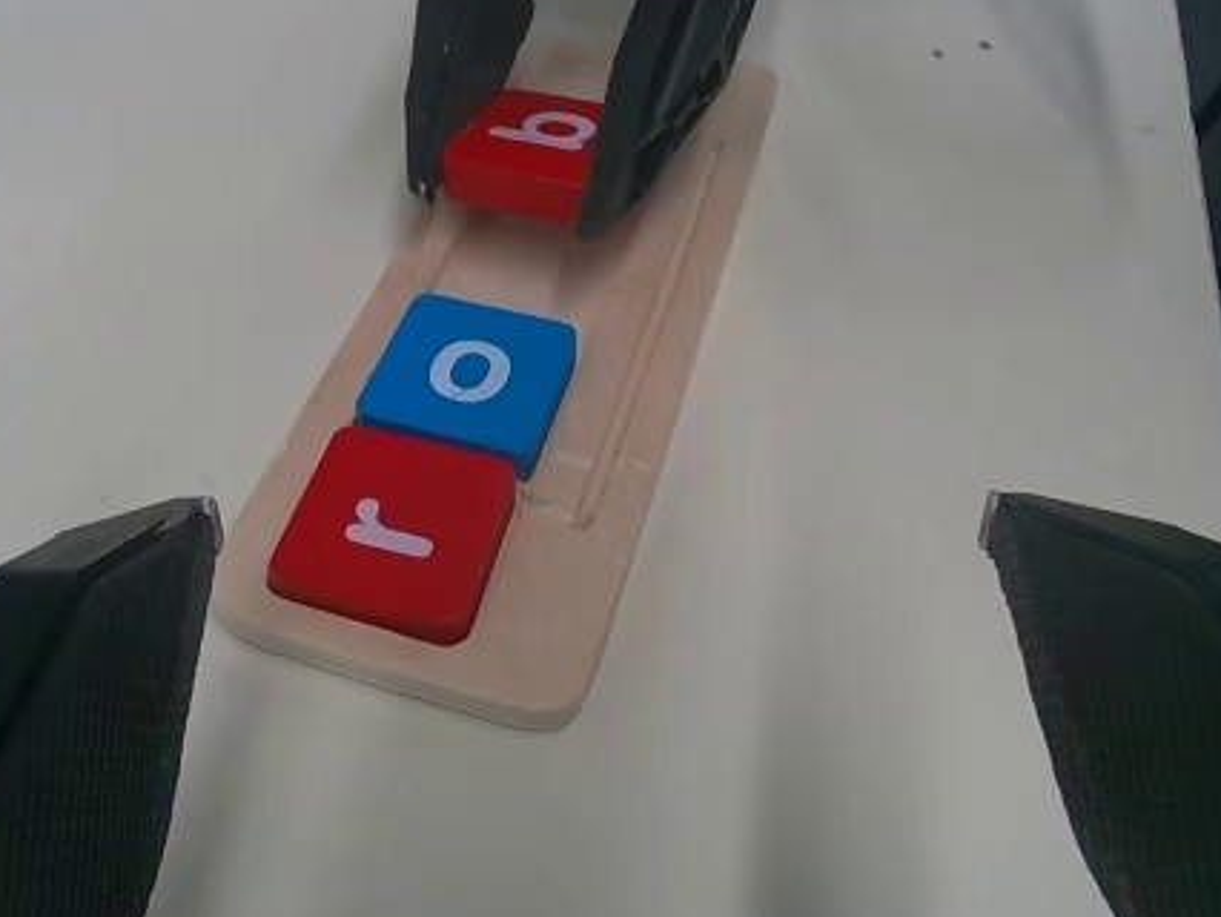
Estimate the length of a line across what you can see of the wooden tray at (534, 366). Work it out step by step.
Real size ≈ 6.1 cm
Endpoints: (362, 311), (678, 412)
Apparent size = sqrt((678 - 362)^2 + (412 - 311)^2) = 332 px
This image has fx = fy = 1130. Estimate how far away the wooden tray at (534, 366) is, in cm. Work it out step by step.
Depth = focal length * real size / apparent size = 1130 * 6.1 / 332 = 20.8 cm
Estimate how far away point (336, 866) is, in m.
0.15
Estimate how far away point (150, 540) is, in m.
0.09
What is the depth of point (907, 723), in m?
0.16
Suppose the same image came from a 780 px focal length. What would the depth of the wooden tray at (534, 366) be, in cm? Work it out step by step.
Depth = focal length * real size / apparent size = 780 * 6.1 / 332 = 14.3 cm
